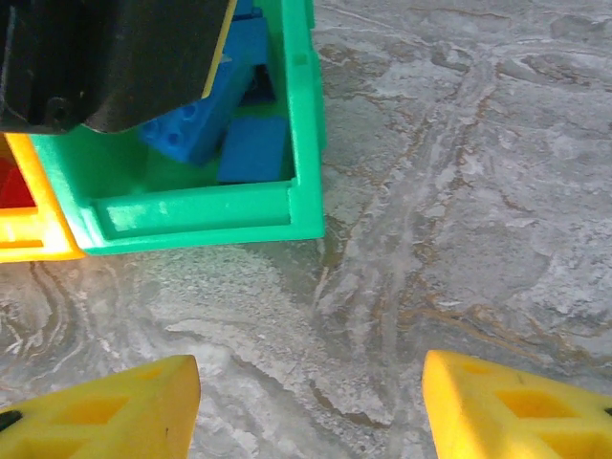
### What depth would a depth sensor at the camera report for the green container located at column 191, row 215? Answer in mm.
I'd say 174 millimetres.

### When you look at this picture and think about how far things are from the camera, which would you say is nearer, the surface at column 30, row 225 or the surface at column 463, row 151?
The surface at column 30, row 225, by the look of it.

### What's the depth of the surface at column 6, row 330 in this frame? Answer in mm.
207 millimetres.

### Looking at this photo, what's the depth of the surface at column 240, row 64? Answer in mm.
I'd say 212 millimetres.

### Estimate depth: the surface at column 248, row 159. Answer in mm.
That's 189 millimetres.

